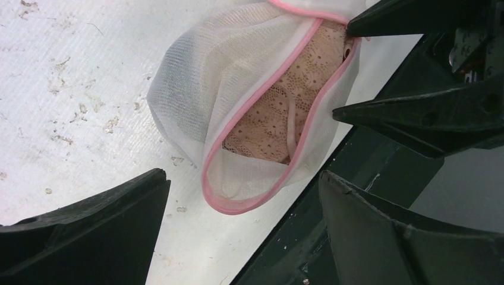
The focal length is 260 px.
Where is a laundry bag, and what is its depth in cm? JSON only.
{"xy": [254, 78], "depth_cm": 20.0}
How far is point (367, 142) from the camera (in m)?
0.323
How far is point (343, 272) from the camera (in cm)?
10.7
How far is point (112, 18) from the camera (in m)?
0.260
